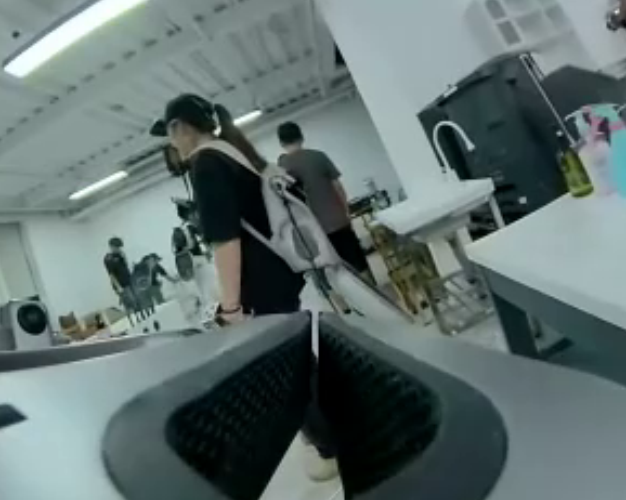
Input: depth of the spot at pixel (133, 237)
a. 9.0 feet
b. 15.6 feet
Output: b. 15.6 feet
Input: Going by depth from the camera, is the spot at pixel (120, 208) the nearer one relative to the spot at pixel (497, 217)?
a. No
b. Yes
Output: a. No
Input: which is deeper the spot at pixel (33, 16) or the spot at pixel (232, 89)
a. the spot at pixel (232, 89)
b. the spot at pixel (33, 16)
Output: a. the spot at pixel (232, 89)
